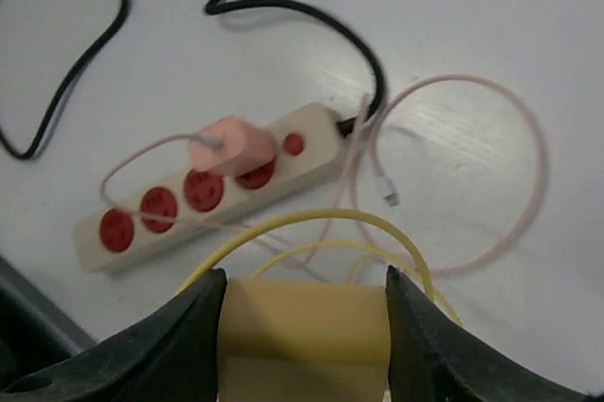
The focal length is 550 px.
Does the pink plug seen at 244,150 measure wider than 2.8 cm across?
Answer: Yes.
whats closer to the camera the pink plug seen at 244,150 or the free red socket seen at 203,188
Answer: That would be the pink plug.
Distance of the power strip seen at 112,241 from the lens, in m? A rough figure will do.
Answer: That's 0.45 m.
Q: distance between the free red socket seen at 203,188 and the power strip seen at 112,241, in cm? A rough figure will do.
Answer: Estimated: 10 cm.
